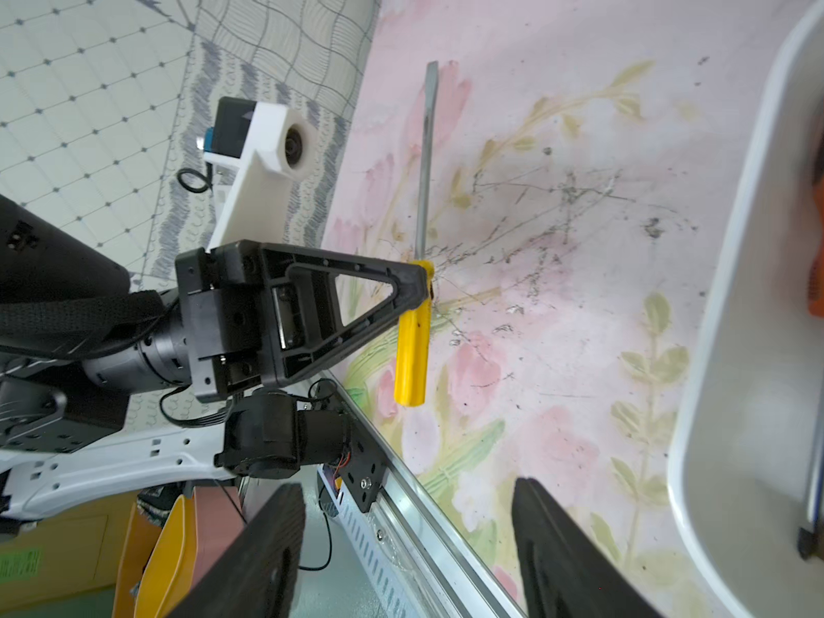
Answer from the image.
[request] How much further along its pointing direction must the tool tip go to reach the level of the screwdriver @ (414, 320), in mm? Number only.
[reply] 85
